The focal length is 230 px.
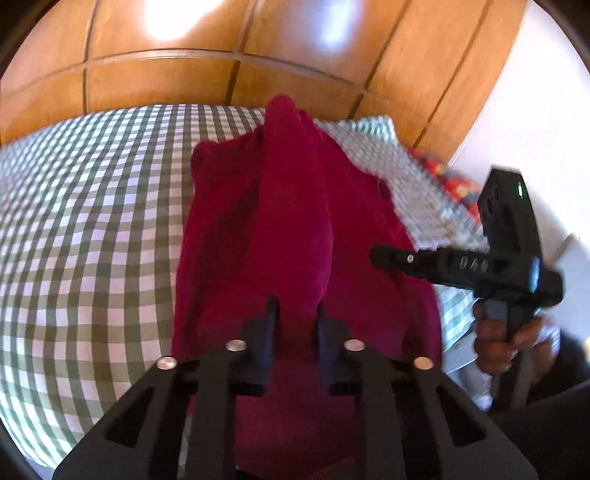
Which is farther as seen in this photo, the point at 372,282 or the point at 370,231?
the point at 370,231

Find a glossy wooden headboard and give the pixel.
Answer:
[229, 48]

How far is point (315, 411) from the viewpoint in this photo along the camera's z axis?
128 millimetres

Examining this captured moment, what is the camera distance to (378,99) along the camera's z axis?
24.60 inches

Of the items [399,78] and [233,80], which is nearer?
[233,80]

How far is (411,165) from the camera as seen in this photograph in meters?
0.60

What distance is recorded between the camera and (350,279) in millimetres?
221

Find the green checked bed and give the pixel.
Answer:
(92, 229)

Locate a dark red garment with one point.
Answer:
(280,207)

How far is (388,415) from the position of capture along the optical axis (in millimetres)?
46

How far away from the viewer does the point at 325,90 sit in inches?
21.96

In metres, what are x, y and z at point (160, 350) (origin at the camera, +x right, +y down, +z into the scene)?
(-0.099, 0.075, 0.133)

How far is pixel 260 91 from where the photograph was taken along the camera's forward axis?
1.639 feet

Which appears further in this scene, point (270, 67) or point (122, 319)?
point (270, 67)

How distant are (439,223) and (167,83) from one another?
2.327 ft

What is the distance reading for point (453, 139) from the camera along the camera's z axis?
89.9 centimetres

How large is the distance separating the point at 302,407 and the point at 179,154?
33.1 centimetres

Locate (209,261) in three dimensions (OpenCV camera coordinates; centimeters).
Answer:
(-6.9, 1.1, 17.5)

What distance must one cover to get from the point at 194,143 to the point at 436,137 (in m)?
1.07

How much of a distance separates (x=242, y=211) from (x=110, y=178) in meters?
0.20

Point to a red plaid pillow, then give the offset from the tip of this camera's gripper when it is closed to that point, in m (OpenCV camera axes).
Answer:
(454,181), offset (0.489, -0.239, 0.430)
